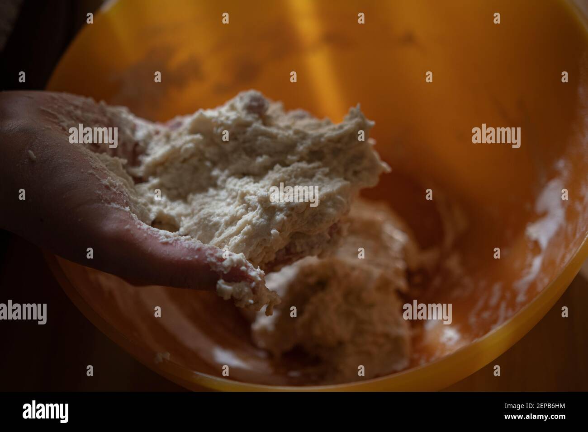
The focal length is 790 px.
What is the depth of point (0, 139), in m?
0.311
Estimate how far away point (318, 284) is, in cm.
40.9
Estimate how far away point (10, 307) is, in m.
0.404
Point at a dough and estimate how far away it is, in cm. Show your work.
Position in the image: (237, 180)
Opposite edges: (64, 125), (374, 185)
Apparent size = sqrt((374 - 64)**2 + (185 - 125)**2) = 316 px
Physical size ~ 14.0 cm
Distance from the camera = focal length * physical size / apparent size = 790 * 14.0 / 316 = 35.0 cm
